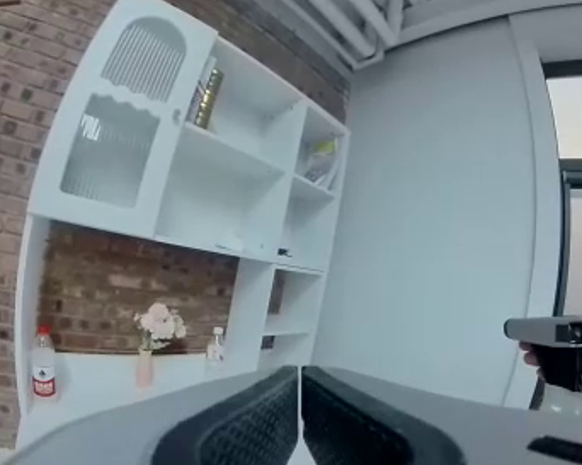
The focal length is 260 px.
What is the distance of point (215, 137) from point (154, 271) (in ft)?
1.787

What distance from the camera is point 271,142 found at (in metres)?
1.024

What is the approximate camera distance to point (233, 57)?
2.510ft

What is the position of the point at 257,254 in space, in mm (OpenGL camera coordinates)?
(-110, -73, -846)

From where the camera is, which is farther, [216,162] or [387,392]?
[216,162]

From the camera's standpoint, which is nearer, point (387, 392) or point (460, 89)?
point (387, 392)

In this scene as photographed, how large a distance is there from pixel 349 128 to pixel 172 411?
5.750 feet

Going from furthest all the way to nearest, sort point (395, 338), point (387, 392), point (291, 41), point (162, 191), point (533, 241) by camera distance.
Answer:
point (291, 41), point (395, 338), point (533, 241), point (162, 191), point (387, 392)

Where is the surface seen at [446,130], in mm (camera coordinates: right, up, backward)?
(784, 525, -1137)

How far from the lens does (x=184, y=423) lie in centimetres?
5.9

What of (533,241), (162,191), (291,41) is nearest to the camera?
(162,191)

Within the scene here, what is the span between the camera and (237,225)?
1.048m

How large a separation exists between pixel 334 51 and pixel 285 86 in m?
0.911

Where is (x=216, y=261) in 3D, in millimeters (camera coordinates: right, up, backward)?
(-315, -122, -1066)

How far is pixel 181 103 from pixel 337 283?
1.147 metres

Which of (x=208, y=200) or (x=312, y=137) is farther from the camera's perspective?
(x=312, y=137)

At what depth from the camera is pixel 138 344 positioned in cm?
84.9

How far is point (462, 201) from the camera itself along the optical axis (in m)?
1.028

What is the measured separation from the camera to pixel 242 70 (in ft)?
2.724

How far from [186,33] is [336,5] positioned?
1061mm

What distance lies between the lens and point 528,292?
0.764m

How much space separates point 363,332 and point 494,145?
1103mm

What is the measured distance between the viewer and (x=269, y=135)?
3.443 feet
